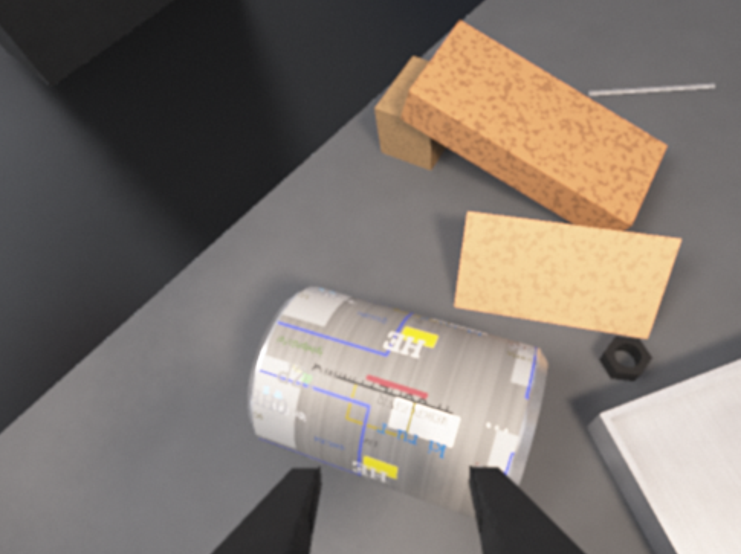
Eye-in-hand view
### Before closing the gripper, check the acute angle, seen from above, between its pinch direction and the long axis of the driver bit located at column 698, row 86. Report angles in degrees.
approx. 2°

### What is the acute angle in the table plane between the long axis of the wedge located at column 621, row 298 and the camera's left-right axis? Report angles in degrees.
approx. 14°

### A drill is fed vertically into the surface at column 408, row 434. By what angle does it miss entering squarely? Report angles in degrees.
approx. 32°

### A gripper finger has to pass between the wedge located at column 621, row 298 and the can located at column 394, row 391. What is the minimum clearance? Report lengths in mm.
approx. 40mm

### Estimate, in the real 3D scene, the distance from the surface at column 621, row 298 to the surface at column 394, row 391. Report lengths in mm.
approx. 138mm

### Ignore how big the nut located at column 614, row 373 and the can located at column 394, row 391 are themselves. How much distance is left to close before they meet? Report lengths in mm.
approx. 43mm

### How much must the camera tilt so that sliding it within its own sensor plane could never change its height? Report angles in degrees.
approx. 31°

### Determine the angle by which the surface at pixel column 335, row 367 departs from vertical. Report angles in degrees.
approx. 81°

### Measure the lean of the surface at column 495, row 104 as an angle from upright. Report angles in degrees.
approx. 72°

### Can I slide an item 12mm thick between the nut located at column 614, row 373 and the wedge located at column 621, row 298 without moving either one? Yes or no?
no

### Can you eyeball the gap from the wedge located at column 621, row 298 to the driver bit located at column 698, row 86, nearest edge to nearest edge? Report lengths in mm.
approx. 134mm

